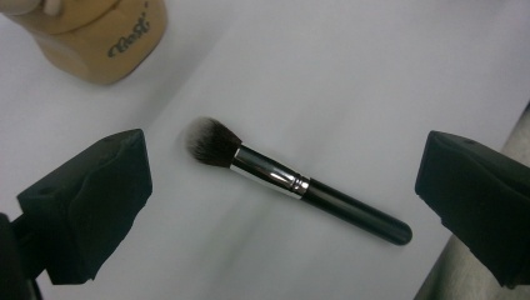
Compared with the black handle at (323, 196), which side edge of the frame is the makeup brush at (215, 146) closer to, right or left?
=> left
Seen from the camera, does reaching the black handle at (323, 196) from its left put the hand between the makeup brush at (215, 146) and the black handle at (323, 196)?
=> yes
